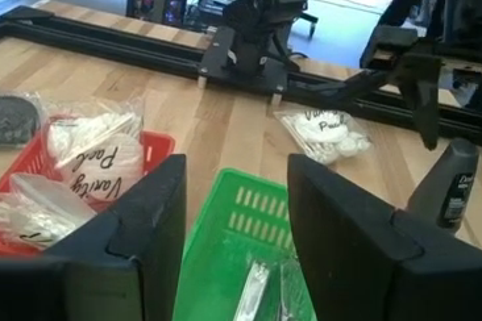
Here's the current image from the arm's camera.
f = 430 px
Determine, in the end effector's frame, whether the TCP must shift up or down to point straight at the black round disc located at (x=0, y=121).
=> For pointing at the black round disc located at (x=0, y=121), the required vertical shift in the tool frame is down.
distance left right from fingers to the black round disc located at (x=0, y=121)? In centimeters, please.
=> The lateral shift required before the jaws line up with the black round disc located at (x=0, y=121) is 22.3 cm left.
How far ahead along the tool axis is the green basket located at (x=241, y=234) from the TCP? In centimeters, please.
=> Counting only the direction the gripper points, the green basket located at (x=241, y=234) is ahead of the jaw tips by 20.6 cm.
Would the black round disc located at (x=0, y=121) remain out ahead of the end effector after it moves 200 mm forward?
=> Yes
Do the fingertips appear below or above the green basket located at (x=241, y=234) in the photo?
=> The fingertips appear above the green basket located at (x=241, y=234) in the photo.
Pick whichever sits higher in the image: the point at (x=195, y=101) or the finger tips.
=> In the image, the point at (x=195, y=101) appears higher than the finger tips.
